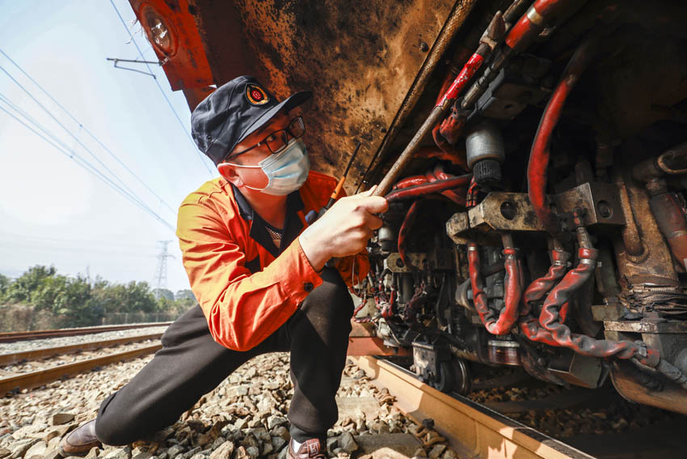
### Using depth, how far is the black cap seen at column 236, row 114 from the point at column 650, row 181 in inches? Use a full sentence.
The distance of the black cap seen at column 236, row 114 from the point at column 650, row 181 is about 35.3 in.

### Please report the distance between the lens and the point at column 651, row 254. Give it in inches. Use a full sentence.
Looking through the camera, the point at column 651, row 254 is about 29.9 in away.

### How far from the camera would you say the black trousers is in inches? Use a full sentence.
The photo places the black trousers at a depth of 34.3 in.

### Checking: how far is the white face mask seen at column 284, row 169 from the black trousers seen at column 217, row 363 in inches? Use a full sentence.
Taking depth into account, the white face mask seen at column 284, row 169 and the black trousers seen at column 217, row 363 are 18.9 in apart.

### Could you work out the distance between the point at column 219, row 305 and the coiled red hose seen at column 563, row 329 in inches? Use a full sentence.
The real-world distance between the point at column 219, row 305 and the coiled red hose seen at column 563, row 329 is approximately 26.7 in.

